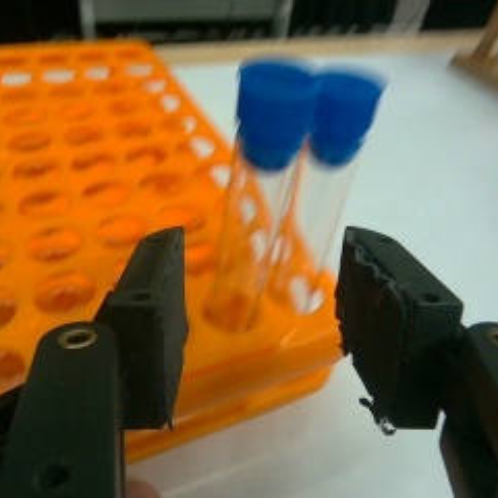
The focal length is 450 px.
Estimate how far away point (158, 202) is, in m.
0.172
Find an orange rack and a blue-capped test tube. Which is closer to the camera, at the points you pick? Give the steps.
Orange rack: at (79, 154), depth ≈ 19.0 cm
Blue-capped test tube: at (279, 84), depth ≈ 8.8 cm
Compare the depths: 8.8 < 19.0
Closer: blue-capped test tube
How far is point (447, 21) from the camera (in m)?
1.350
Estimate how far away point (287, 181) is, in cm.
10.2
